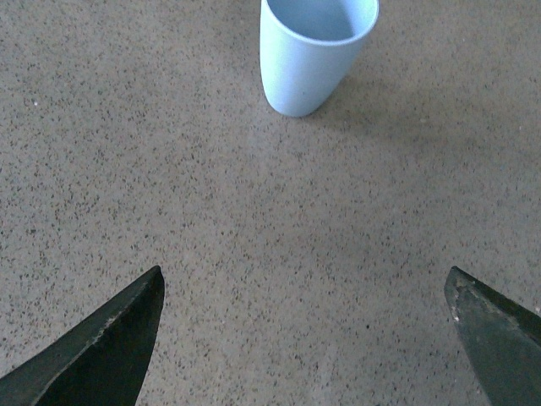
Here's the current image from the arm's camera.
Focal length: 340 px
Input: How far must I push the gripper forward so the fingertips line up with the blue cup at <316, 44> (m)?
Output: 0.153m
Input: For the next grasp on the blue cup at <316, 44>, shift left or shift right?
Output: Right
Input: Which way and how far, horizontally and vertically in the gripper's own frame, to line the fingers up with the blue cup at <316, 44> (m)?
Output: Right: 0.020m, up: 0.053m
